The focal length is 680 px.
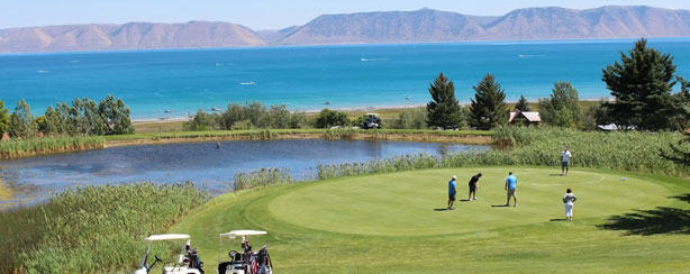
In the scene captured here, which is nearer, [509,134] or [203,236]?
[203,236]

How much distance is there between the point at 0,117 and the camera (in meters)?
64.3

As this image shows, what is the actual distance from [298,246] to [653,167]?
23.2 metres

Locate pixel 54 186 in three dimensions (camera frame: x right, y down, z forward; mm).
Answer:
(-18828, 3240, 44377)

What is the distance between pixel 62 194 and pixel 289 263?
17729 mm

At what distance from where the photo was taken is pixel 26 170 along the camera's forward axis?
51.3 m

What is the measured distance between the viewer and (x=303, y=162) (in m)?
54.0

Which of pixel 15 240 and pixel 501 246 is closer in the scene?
pixel 501 246

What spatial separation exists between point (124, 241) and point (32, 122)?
47963 mm

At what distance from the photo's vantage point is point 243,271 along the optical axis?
17586 mm

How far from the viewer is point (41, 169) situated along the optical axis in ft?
170

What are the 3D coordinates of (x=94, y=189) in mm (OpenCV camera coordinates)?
(-12539, 2620, 34307)

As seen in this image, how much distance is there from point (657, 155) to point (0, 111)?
5611cm

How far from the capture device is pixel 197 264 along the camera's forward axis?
716 inches

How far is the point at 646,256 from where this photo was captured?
18563 mm

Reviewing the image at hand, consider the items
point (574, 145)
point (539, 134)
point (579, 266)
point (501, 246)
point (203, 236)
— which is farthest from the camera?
point (539, 134)

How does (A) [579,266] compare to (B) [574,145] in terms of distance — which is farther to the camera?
(B) [574,145]

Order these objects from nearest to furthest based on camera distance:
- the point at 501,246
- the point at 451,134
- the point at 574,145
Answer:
the point at 501,246, the point at 574,145, the point at 451,134

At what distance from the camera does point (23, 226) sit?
95.8 feet

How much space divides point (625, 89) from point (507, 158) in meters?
30.9

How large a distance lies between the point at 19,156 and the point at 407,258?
47156mm

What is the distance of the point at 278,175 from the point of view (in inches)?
1615

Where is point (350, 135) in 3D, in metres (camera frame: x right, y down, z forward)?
(0.52, -0.17, 69.00)
